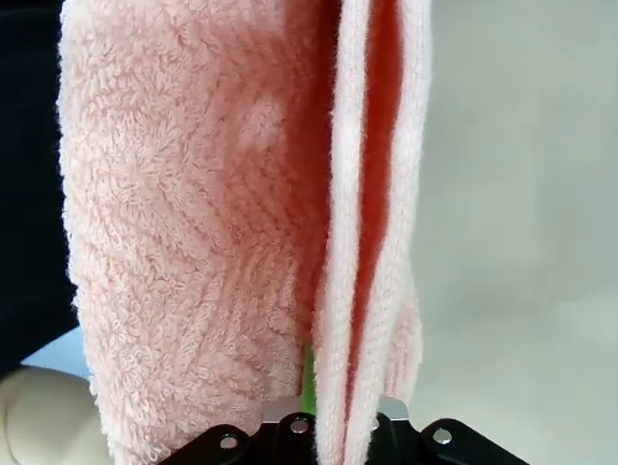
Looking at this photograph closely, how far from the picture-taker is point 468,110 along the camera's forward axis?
476 mm

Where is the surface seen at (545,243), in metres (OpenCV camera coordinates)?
(0.276, 0.011, 0.476)

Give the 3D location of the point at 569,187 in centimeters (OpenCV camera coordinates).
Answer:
(29.7, -5.4, 45.5)

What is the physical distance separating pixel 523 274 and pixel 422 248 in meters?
0.127

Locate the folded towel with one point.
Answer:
(254, 192)

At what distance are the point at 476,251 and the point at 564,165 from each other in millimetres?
146

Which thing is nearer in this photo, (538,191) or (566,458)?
(538,191)

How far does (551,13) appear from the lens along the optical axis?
1.375 feet

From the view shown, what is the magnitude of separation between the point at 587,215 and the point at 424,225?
0.652 feet

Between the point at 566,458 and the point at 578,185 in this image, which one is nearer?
the point at 578,185

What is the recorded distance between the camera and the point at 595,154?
437mm

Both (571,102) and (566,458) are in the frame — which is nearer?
(571,102)

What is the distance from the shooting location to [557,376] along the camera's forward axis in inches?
19.64

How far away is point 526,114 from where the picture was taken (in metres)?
0.455

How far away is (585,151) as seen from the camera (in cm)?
44.0

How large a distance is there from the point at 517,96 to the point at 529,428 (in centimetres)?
43.5

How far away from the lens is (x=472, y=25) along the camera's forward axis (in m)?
0.453

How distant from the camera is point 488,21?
446 millimetres
